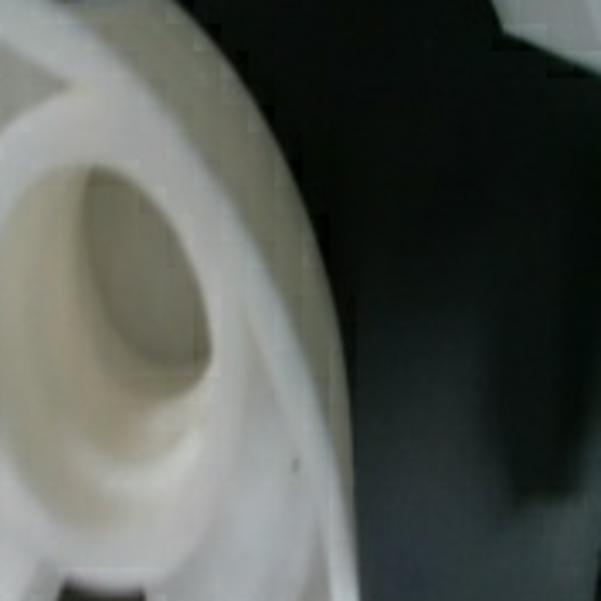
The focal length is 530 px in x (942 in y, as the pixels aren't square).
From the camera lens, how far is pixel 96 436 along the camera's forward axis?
0.275 ft

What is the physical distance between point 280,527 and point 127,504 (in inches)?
0.91

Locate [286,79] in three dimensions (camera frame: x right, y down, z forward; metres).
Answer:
(-0.002, -0.020, 0.086)

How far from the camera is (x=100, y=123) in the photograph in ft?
0.195

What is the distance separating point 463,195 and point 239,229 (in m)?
0.043

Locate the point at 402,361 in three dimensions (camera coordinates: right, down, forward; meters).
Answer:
(0.018, 0.006, 0.094)

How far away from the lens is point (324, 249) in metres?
0.090

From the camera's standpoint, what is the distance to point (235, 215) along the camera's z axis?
2.42 inches

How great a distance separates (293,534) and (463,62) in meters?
0.050

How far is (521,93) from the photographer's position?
84 millimetres

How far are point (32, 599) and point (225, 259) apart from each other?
0.055 metres

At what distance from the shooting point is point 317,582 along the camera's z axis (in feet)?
0.281

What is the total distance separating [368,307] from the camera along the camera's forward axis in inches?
3.63

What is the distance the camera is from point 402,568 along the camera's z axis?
10.1 centimetres

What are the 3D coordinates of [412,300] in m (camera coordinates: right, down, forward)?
(0.019, 0.000, 0.091)

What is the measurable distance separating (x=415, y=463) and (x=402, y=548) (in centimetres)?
1.0

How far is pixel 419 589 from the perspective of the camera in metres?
0.102

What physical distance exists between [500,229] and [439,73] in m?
0.018
